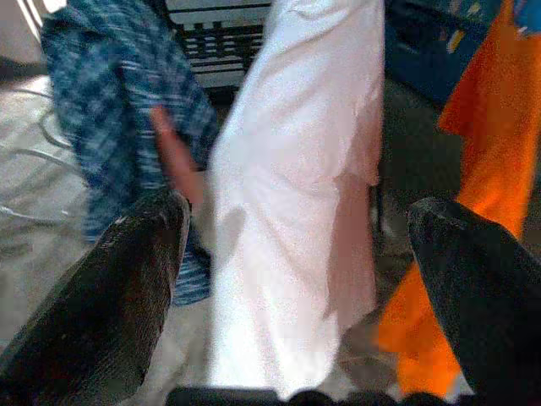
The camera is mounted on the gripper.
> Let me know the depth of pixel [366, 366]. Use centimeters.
75.3 cm
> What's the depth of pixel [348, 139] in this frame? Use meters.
0.397 m
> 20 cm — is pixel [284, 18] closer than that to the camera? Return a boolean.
false
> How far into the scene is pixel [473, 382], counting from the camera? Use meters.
0.072 m
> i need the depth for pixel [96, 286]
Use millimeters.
60 mm
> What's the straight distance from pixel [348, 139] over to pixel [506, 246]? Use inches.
13.3 in
